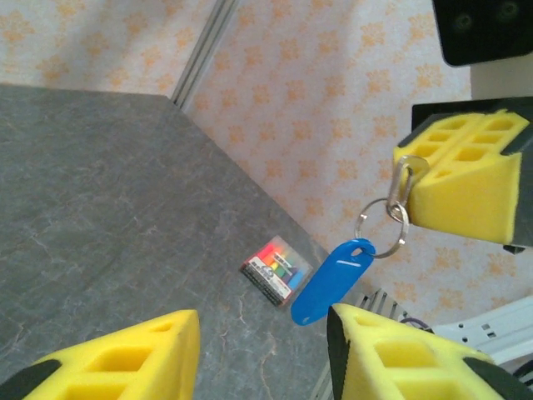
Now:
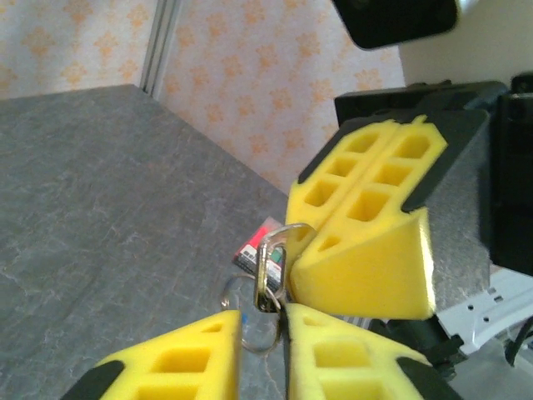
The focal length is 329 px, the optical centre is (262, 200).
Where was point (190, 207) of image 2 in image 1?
[206, 214]
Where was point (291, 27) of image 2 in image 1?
[322, 68]
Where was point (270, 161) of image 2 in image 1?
[282, 186]
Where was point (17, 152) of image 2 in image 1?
[59, 136]
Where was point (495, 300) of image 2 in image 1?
[488, 335]
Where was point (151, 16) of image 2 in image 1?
[195, 39]
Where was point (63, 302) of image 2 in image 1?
[84, 275]
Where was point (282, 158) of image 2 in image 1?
[294, 185]
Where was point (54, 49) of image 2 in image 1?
[106, 52]
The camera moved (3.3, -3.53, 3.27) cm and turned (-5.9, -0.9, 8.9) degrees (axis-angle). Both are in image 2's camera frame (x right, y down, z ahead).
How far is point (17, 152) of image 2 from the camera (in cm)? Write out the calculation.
Same point in image 1: (59, 136)
Lens distortion: small
Corrected for the turn = (59, 136) rotated by (5.9, 0.9, -8.9) degrees = (52, 134)
Parallax in x = 52 - 17 = 35 px
Pixels from centre = 52 - 262 = -210 px
Depth = (focal length · move right - pixels from centre · move ahead) / parallax = (329 · 3.3 - (-210) · 3.27) / 35 = (1085.7 - (-686.7)) / 35 = 1772.4 / 35 = 50.6 cm
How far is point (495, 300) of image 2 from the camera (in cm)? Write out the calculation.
Same point in image 1: (488, 335)
Lens distortion: small
Corrected for the turn = (488, 335) rotated by (5.9, 0.9, -8.9) degrees = (504, 263)
Parallax in y = 263 - 300 = -37 px
Pixels from centre = 263 - 200 = 63 px
Depth = (focal length · move down - pixels from centre · move ahead) / parallax = (329 · (-3.53) - 63 · 3.27) / (-37) = (-1161.37 - 206.01) / (-37) = -1367.38 / (-37) = 37.0 cm
